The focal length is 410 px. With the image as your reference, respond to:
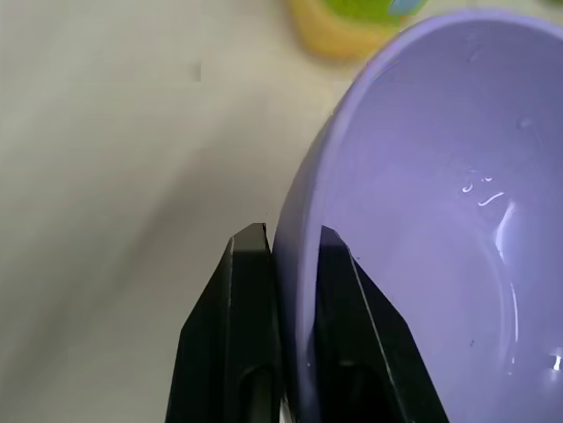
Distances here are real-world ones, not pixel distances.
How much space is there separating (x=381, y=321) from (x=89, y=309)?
0.143 m

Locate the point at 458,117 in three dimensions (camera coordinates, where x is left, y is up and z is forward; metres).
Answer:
(-0.054, 0.029, 0.127)

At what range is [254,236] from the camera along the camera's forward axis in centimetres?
7.9

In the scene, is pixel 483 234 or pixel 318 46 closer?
pixel 483 234

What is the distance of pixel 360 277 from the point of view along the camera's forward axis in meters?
0.071

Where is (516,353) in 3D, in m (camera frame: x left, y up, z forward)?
(-0.083, -0.050, 0.150)

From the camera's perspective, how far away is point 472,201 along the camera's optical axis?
0.148 meters

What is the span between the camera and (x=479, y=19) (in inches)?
3.35

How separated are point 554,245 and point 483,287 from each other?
1.19 inches

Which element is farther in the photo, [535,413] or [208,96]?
[208,96]

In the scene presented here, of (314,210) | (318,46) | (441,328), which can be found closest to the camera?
(314,210)

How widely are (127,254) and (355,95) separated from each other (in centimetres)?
14.3

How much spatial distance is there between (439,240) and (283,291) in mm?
91

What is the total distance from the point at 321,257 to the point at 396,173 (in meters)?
0.069

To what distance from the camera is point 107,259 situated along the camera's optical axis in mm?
178

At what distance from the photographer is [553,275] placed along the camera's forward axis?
0.498 ft

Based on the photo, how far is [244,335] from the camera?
5.9 centimetres

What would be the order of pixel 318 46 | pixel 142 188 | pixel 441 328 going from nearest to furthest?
pixel 441 328
pixel 142 188
pixel 318 46

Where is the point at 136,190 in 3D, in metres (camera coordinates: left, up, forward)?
(0.069, 0.010, 0.192)

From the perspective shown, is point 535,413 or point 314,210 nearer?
point 314,210

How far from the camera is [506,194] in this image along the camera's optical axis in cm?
14.9

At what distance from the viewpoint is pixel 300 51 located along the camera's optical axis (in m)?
0.245

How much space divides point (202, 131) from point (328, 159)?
15.5 cm
